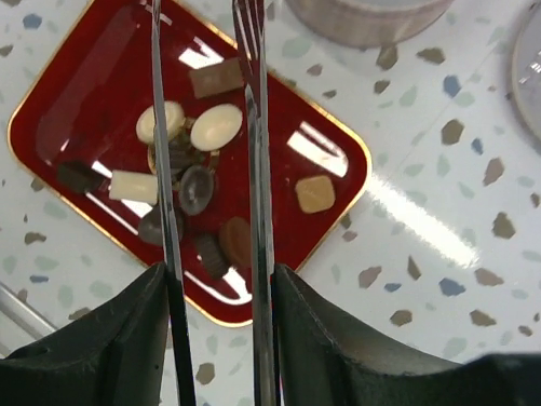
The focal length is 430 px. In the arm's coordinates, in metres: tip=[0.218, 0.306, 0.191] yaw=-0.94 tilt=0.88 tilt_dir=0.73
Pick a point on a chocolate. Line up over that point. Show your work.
Chocolate: pixel (219, 78)
Where the gripper would land: (248, 246)
Offset right in the image ~ -0.021 m
Offset up in the image ~ 0.119 m
Image right, in the arm's axes = (cos(yaw), sin(yaw)) = (cos(-0.94), sin(-0.94)) = (0.590, -0.808)
Image up, in the arm's axes = (-sin(yaw), cos(yaw)) = (0.808, 0.590)
Move = offset right * image right + offset up * image up = -0.021 * (0.590, -0.808) + 0.119 * (0.808, 0.590) = (0.084, 0.087) m
New position = tip + move = (0.218, 0.306) + (0.084, 0.087) = (0.302, 0.393) m
Length of the move = sqrt(0.084**2 + 0.087**2) = 0.121 m
Lined up before the move (within 0.02 m)? 0.121 >= 0.02, so no
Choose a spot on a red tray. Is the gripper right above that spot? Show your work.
Red tray: pixel (80, 110)
Where the gripper would land: (248, 246)
Offset right in the image ~ -0.132 m
Offset up in the image ~ 0.104 m
Image right, in the arm's axes = (cos(yaw), sin(yaw)) = (cos(-0.94), sin(-0.94)) = (0.590, -0.808)
Image up, in the arm's axes = (-sin(yaw), cos(yaw)) = (0.808, 0.590)
Move = offset right * image right + offset up * image up = -0.132 * (0.590, -0.808) + 0.104 * (0.808, 0.590) = (0.006, 0.168) m
New position = tip + move = (0.218, 0.306) + (0.006, 0.168) = (0.224, 0.474) m
Length of the move = sqrt(0.006**2 + 0.168**2) = 0.168 m
Lined up (within 0.02 m)? 0.168 >= 0.02, so no
